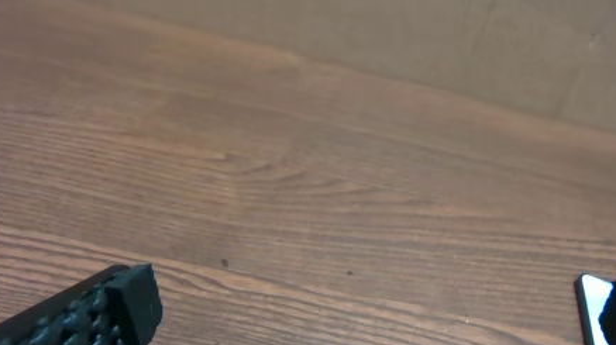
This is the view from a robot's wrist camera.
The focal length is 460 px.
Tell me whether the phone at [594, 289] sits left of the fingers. no
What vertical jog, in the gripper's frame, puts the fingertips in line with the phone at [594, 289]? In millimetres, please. 192 millimetres down
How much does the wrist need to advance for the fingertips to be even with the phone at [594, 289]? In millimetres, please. ~191 millimetres
